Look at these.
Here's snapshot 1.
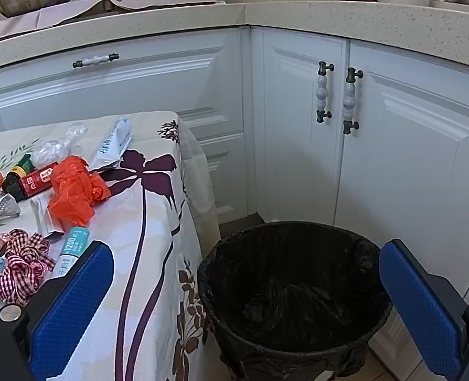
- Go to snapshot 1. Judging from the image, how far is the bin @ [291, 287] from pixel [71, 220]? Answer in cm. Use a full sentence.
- Measured in 3D, the distance from the bin @ [291, 287] to pixel [71, 220] is 41.5 cm.
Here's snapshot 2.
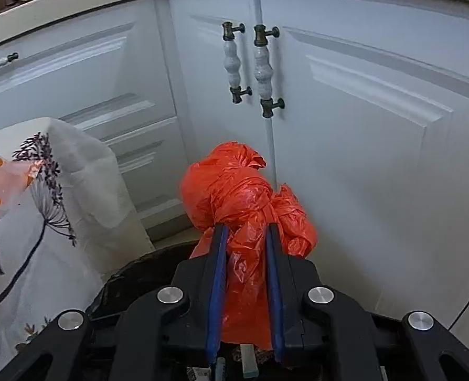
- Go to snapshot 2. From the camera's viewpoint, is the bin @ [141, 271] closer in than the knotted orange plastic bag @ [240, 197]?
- nope
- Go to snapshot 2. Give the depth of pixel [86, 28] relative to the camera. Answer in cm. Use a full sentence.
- The z-distance from the camera to pixel [86, 28] is 58.4 cm.
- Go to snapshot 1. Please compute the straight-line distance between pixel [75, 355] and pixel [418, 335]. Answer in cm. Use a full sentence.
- The actual distance between pixel [75, 355] and pixel [418, 335] is close to 17.9 cm.
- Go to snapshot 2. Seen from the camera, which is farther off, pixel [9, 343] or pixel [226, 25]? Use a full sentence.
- Of pixel [9, 343] and pixel [226, 25], the more remote from the camera is pixel [226, 25].
